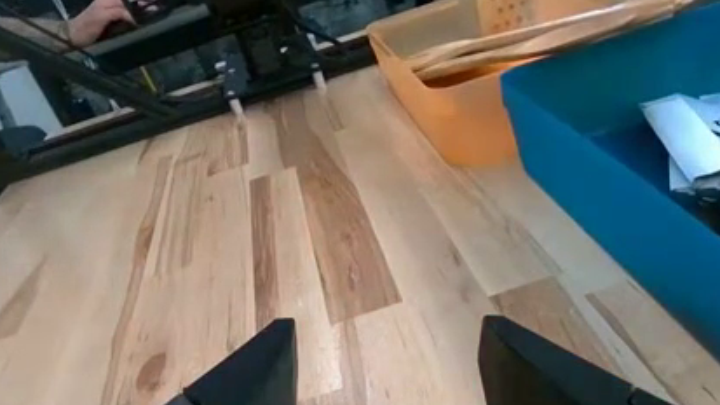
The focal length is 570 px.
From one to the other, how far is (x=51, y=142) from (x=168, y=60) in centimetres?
40.3

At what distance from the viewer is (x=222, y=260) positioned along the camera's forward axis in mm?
418

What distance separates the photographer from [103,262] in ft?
1.520

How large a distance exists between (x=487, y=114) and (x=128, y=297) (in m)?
0.294

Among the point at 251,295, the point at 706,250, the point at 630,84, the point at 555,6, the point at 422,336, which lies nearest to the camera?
the point at 706,250

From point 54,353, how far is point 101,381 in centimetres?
6.2

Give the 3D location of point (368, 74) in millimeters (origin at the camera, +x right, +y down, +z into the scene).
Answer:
(11, -156, 707)

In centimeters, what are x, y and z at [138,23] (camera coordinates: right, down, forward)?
(-21.1, -17.0, 54.3)

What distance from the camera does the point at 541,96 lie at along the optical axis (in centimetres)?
40.9

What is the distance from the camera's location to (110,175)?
63.9 centimetres

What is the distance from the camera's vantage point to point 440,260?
35.3 centimetres

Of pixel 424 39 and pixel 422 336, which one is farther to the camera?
pixel 424 39

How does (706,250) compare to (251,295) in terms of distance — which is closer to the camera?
(706,250)

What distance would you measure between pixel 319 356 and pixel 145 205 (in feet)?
1.025

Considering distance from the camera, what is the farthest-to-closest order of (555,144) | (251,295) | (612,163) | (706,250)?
(251,295), (555,144), (612,163), (706,250)

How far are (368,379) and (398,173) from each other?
21.6cm

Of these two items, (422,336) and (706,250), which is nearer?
(706,250)

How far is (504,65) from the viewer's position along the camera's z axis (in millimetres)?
502

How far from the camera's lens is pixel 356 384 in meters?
0.282

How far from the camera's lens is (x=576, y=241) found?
1.101 feet

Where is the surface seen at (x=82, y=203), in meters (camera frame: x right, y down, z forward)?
(-0.293, 0.001, 0.588)

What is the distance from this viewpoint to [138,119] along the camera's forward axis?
0.727 metres

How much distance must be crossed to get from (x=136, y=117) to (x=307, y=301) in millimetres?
493
